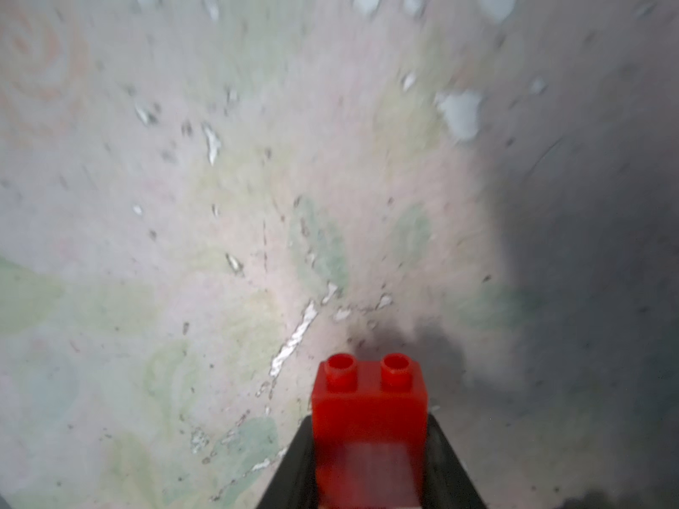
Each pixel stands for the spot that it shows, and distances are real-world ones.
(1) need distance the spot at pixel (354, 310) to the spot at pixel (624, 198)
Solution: 10.0 centimeters or so.
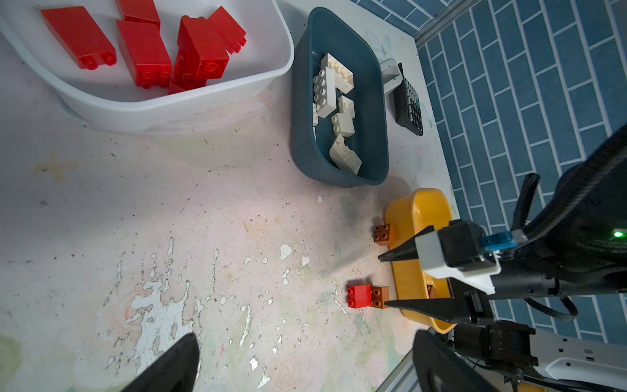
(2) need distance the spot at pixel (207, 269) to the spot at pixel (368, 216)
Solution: 29.3 centimeters or so.
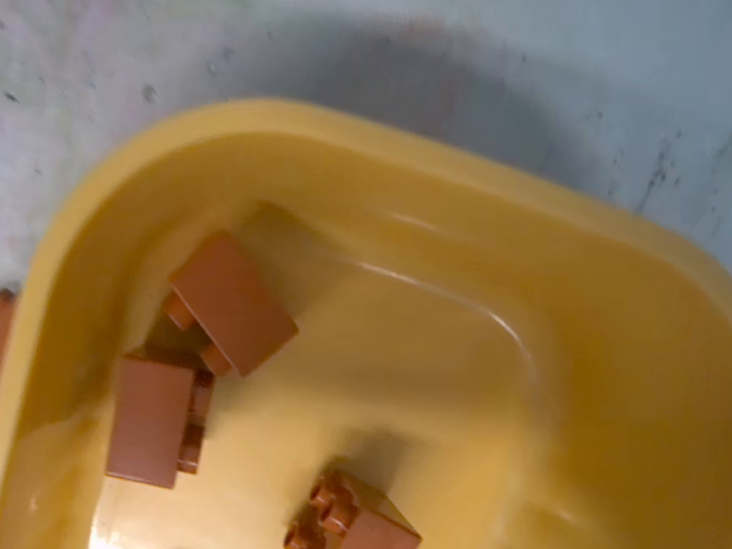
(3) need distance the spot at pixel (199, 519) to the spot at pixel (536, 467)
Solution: 11.0 centimeters or so.
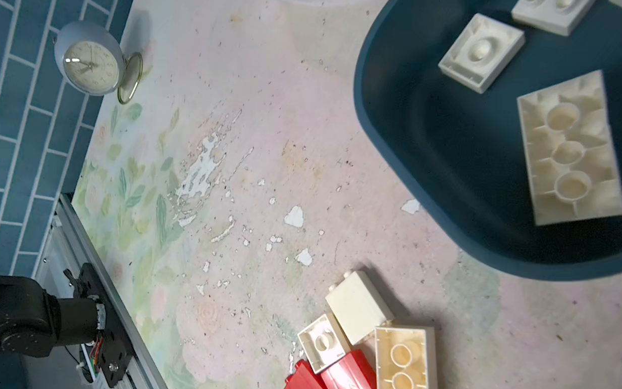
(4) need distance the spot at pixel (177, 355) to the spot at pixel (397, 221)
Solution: 28.4 centimeters or so.
